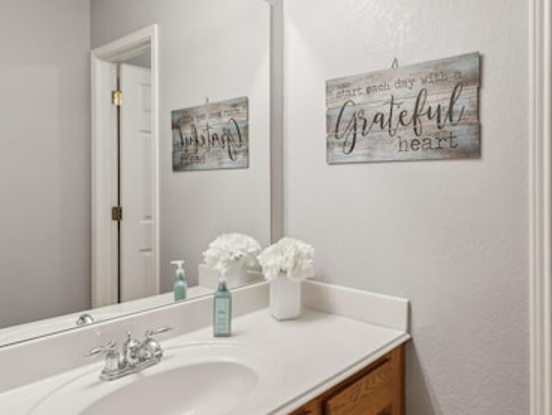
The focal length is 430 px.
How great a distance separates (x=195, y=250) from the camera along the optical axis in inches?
57.6

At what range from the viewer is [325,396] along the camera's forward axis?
3.31 ft

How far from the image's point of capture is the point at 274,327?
1396mm

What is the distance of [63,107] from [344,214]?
89 centimetres

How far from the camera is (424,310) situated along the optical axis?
1293mm

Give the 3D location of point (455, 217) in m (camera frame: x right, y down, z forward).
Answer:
(0.53, 0.03, 1.21)

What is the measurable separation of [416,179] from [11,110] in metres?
1.08

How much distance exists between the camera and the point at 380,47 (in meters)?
1.34

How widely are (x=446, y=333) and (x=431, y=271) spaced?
0.18 meters

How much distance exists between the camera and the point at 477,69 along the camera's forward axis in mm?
1139

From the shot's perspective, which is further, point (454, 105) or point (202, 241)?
point (202, 241)

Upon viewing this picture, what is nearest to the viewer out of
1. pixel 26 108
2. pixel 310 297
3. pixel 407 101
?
pixel 26 108

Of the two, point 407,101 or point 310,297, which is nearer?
point 407,101

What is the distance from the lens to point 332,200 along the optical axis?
1.50 metres

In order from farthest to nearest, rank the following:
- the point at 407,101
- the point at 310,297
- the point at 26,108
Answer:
the point at 310,297, the point at 407,101, the point at 26,108

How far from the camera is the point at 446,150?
3.96 ft

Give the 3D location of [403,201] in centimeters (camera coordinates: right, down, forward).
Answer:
(40, -2, 131)

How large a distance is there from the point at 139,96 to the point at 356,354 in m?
0.96

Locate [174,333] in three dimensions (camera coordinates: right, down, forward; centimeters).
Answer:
(-30, 37, 134)

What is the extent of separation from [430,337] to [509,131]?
648mm

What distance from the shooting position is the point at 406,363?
1340mm

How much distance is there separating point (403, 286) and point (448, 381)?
295mm
